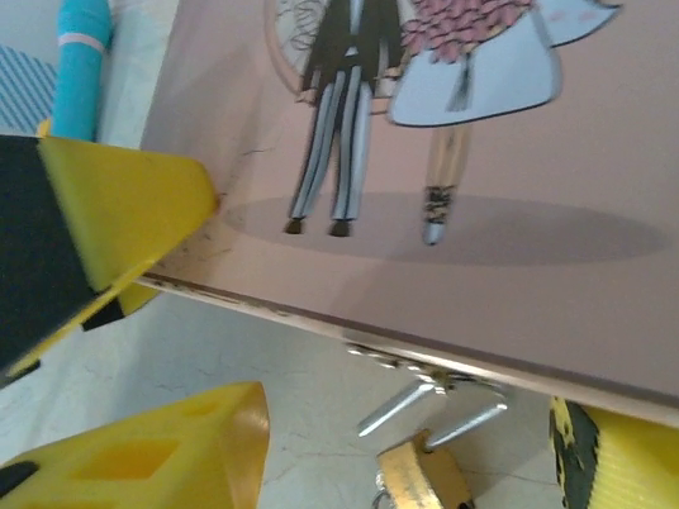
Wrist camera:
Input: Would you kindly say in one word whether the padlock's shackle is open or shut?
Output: Open
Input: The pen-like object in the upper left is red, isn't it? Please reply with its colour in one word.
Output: Turquoise
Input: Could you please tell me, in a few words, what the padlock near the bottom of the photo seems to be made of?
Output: Metal, probably brass and steel
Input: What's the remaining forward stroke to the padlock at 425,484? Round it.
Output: 3 cm.
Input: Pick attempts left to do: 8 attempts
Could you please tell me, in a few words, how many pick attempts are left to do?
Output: 8 attempts
